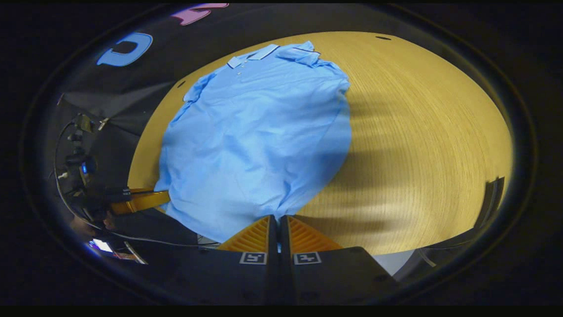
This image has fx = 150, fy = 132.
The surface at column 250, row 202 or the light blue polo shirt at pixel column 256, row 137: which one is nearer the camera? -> The surface at column 250, row 202 is in front.
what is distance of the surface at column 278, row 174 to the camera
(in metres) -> The surface at column 278, row 174 sits about 0.171 metres away.
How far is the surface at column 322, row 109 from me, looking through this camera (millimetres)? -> Roughly 191 millimetres from the viewpoint.
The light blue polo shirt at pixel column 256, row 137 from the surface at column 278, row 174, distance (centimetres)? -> Just about 6.9 centimetres.
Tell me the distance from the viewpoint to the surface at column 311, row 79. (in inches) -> 8.9 inches.
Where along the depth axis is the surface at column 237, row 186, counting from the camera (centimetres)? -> 17.8 centimetres or so.
